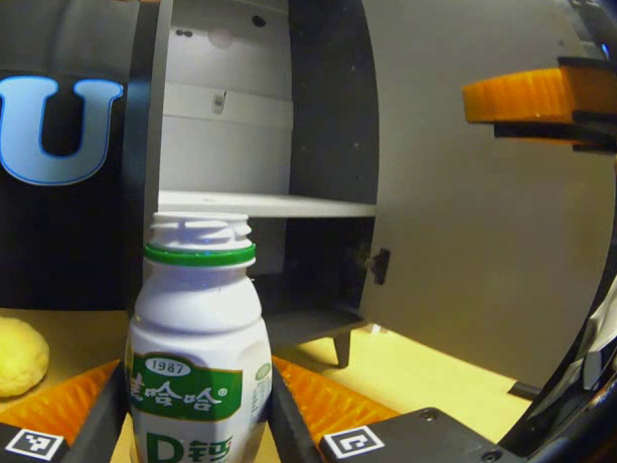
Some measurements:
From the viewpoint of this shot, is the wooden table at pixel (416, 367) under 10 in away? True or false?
False.
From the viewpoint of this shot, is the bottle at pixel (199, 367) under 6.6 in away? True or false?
True.
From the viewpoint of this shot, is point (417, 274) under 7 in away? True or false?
False.
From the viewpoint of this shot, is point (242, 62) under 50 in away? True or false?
True.
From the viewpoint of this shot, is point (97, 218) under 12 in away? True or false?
False.
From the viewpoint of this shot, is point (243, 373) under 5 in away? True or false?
True.
